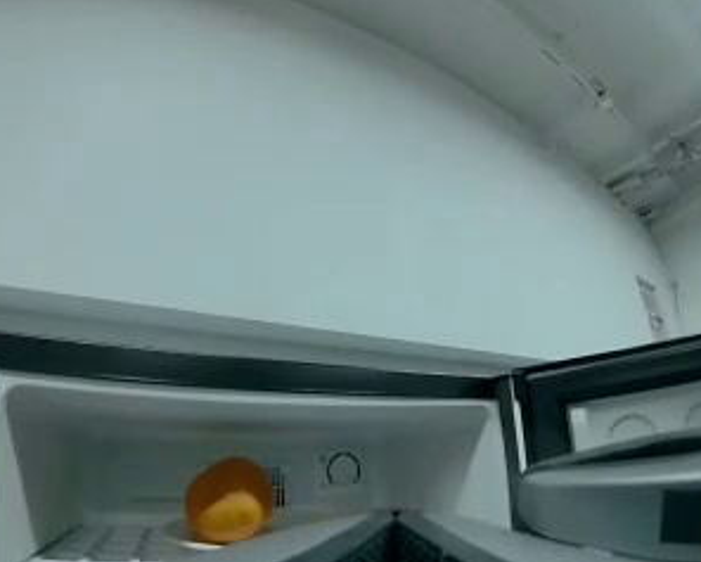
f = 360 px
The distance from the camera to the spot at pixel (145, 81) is 1.08 meters.
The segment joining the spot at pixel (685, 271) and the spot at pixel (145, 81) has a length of 3.74 meters.
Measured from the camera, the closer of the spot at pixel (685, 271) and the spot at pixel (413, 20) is the spot at pixel (413, 20).
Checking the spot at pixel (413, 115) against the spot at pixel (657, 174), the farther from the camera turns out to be the spot at pixel (657, 174).
